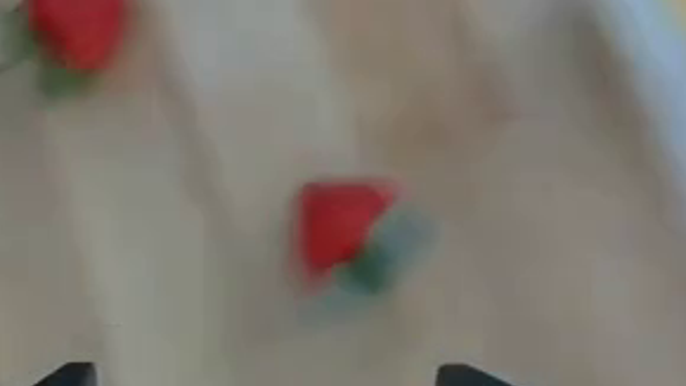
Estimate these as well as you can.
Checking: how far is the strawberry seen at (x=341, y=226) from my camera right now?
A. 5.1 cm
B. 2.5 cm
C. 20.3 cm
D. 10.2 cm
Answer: C. 20.3 cm
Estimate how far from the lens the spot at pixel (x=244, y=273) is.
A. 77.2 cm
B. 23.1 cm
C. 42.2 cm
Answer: B. 23.1 cm
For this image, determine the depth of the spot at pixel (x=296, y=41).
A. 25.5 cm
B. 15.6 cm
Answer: A. 25.5 cm
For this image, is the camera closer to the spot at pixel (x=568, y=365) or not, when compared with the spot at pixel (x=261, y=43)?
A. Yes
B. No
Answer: A. Yes
